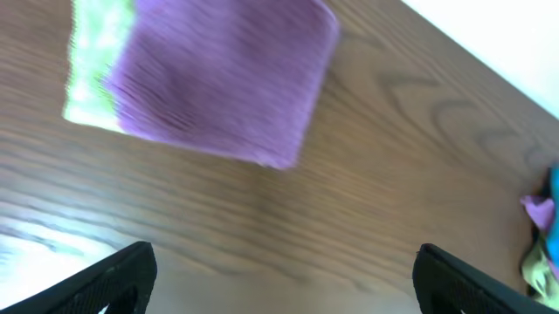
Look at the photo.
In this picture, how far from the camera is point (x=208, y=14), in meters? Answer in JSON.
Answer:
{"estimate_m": 0.188}
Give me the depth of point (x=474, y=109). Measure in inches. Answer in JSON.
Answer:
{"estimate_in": 16.2}
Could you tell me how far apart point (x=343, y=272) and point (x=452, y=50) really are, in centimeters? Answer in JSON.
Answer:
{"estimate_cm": 33.1}
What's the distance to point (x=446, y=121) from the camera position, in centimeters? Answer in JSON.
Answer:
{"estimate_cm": 38.7}
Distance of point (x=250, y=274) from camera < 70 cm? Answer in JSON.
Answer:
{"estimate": true}
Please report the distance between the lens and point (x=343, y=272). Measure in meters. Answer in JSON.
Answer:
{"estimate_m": 0.331}
